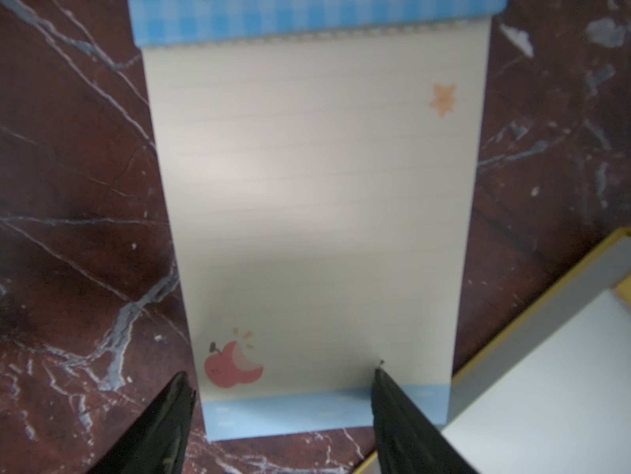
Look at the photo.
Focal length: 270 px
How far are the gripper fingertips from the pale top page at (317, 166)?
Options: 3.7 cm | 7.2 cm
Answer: 7.2 cm
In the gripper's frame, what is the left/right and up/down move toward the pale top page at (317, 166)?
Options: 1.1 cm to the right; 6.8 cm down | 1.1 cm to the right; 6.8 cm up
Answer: 1.1 cm to the right; 6.8 cm up
